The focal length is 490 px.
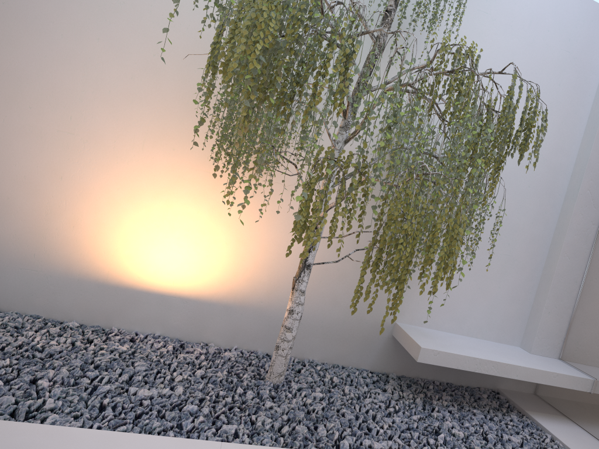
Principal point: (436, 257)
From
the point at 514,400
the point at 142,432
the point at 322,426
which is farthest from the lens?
the point at 514,400

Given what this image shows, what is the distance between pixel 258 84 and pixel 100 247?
1791mm

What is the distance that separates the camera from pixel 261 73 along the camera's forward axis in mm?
2180

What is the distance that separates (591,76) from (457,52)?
7.01 feet

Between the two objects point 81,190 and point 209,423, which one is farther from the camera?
point 81,190

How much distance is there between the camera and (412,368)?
3.98m

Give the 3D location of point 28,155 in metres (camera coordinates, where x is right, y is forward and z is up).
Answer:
(-2.49, 2.98, 0.62)

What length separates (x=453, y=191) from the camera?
2.35 meters

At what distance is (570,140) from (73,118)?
3.57 m

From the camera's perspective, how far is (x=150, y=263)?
3.26 m

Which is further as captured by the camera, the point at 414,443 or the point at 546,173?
the point at 546,173

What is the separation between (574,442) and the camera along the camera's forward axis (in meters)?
3.39

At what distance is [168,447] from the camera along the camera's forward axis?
77.9 inches

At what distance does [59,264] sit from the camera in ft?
10.2

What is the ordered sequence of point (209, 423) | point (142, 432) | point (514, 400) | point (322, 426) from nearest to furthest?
1. point (142, 432)
2. point (209, 423)
3. point (322, 426)
4. point (514, 400)

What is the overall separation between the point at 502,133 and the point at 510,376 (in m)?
1.72

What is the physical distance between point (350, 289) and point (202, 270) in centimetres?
103

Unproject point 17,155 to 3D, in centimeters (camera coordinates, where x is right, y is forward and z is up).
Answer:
(-254, 296, 62)

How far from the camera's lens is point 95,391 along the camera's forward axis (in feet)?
7.65

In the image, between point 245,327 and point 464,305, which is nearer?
point 245,327

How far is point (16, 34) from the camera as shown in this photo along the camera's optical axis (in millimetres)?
2883

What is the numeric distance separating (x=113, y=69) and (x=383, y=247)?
223 cm

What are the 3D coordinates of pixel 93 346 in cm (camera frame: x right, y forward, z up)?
(-196, 281, -51)
